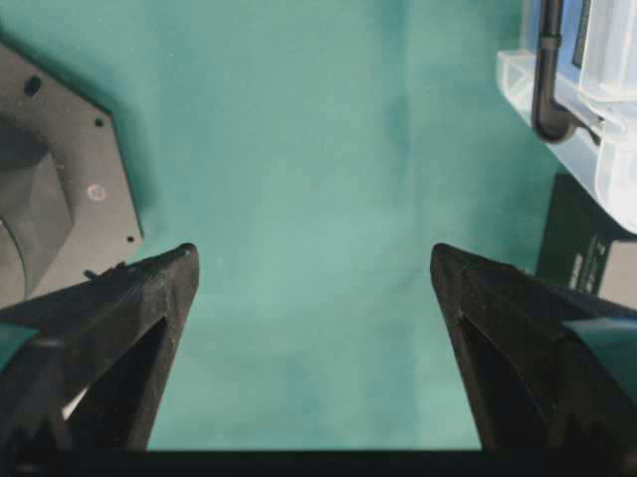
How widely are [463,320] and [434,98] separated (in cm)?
27.8

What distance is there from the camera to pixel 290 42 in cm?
37.4

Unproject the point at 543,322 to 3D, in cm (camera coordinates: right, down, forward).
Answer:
(3.8, 1.4, 10.3)

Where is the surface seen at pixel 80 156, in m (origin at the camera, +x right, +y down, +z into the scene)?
(-0.140, -0.048, 0.386)

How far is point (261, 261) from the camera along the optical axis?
446mm

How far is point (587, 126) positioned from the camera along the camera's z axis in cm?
27.7

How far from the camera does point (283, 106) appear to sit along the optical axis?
39.2cm

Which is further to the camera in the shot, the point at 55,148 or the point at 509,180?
the point at 509,180

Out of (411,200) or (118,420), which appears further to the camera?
(411,200)

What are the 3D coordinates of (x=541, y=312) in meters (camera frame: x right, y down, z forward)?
(0.040, 0.013, 0.108)

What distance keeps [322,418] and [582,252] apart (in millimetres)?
249

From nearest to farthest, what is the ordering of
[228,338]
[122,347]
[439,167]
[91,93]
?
[122,347]
[91,93]
[439,167]
[228,338]

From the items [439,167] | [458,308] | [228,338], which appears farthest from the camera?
[228,338]

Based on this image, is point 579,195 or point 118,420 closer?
point 118,420

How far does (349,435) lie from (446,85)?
302mm

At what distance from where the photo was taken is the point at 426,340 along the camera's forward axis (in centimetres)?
48.8

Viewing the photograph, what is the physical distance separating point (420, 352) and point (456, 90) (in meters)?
0.207

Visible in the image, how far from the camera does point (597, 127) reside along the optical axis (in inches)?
9.93

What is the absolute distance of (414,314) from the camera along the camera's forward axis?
0.476 m

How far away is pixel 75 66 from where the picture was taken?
37.3cm

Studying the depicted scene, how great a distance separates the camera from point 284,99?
0.390 m

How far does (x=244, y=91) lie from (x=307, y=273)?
0.454 ft
